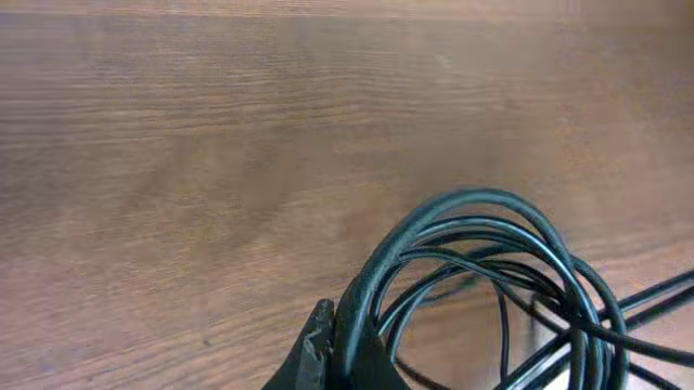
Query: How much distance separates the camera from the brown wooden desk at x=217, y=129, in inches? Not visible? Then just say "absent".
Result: 10.3
